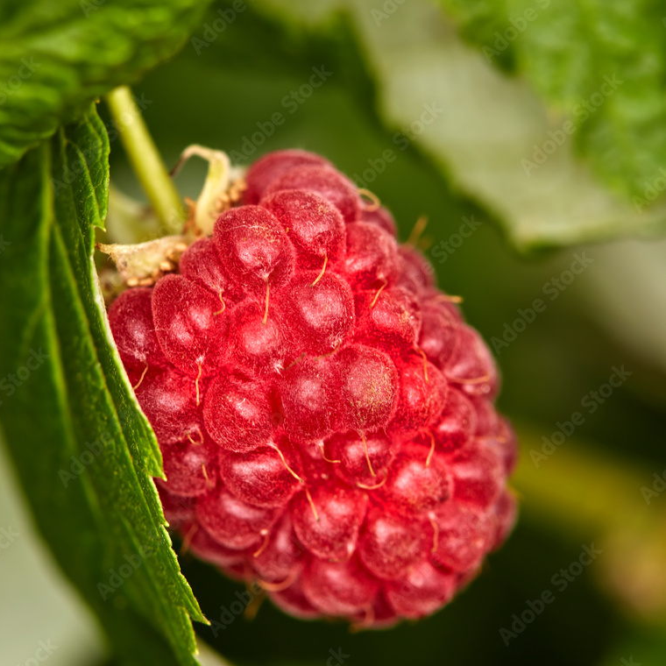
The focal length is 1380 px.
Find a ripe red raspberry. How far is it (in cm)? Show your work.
Position in the image: (320, 402)
Edge pixels: (229, 209), (418, 616)
Size in pixels = √((418 − 229)² + (616 − 209)²) = 449 px
Physical size ≈ 2.1 cm
Distance = focal length × physical size ÷ size in pixels = 1380 × 2.1 ÷ 449 = 6.5 cm
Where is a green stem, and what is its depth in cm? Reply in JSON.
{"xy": [146, 159], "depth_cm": 6.8}
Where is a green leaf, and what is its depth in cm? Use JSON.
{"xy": [74, 386], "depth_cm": 6.5}
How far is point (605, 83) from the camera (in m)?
0.076
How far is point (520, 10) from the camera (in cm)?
7.5
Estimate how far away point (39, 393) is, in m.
0.069
